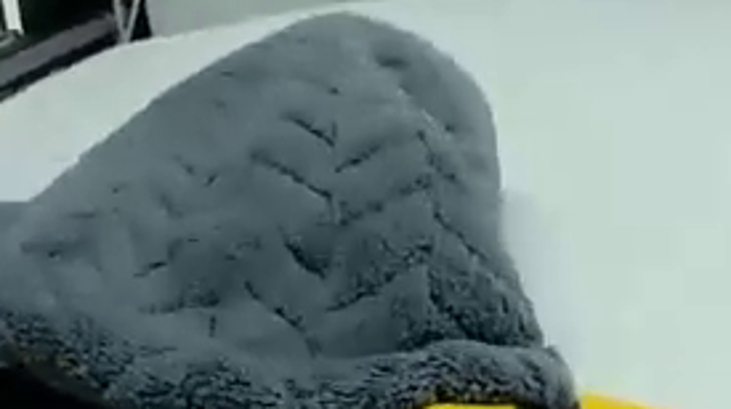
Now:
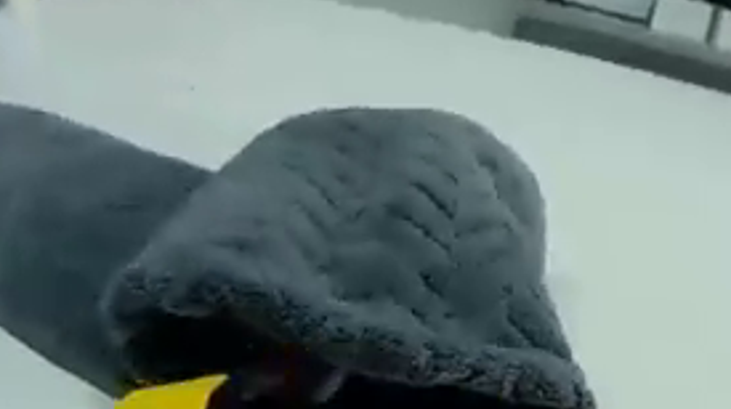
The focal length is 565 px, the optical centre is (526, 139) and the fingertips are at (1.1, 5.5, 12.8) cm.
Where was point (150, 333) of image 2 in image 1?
out of view
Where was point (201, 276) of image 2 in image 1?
out of view
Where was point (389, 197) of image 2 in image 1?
[252, 141]
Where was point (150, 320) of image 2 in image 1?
out of view
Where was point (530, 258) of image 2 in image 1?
[464, 183]
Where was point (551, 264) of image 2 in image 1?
[505, 178]
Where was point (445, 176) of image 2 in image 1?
[322, 90]
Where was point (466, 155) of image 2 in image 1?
[354, 52]
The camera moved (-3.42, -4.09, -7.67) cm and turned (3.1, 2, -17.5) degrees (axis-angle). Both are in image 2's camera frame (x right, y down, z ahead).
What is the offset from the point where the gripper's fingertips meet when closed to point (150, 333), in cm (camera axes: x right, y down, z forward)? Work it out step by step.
Same point in image 1: out of view, so can't triangulate
Depth by eye ≈ 14.6 cm
Right of the camera ≈ -12.3 cm
Down from the camera ≈ 6.3 cm
From the fingertips = (right, down, depth) - fingertips = (-12.3, 6.3, 14.6) - (1.1, 5.5, 12.8) = (-13.4, 0.8, 1.8) cm
Would closing now pinch that exact spot? no
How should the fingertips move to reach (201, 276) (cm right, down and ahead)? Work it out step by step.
Same point in image 1: out of view, so can't triangulate
Depth by eye ≈ 14.6 cm
Right of the camera ≈ -9.8 cm
Down from the camera ≈ 4.1 cm
From the fingertips = (right, down, depth) - fingertips = (-9.8, 4.1, 14.6) - (1.1, 5.5, 12.8) = (-10.9, -1.4, 1.8) cm
Would closing now pinch that exact spot? no
